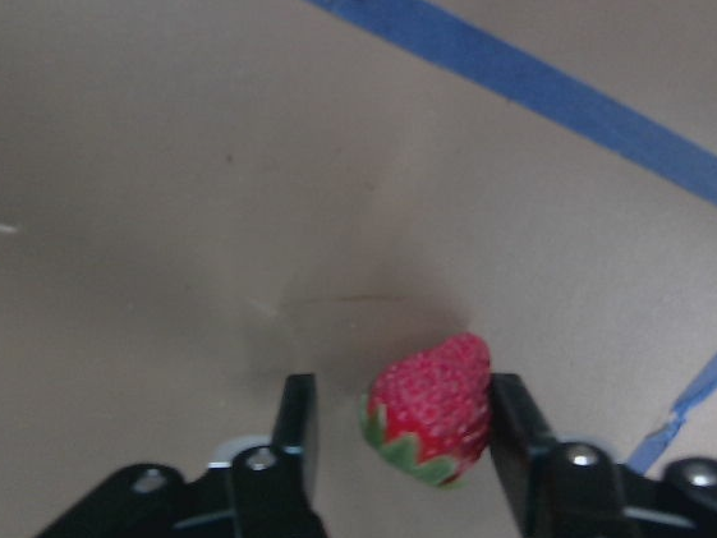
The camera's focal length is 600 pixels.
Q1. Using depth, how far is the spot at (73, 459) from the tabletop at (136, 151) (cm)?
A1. Around 8.8 cm.

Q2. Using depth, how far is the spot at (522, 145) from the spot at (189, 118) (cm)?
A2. Around 7.4 cm.

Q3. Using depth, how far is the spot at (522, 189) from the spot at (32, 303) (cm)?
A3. Around 11.7 cm.

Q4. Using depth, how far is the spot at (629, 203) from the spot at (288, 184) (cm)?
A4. Around 8.4 cm.

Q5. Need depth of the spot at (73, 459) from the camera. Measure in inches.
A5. Estimated at 6.3 in.

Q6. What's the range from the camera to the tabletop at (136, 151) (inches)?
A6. Close to 5.0 in.

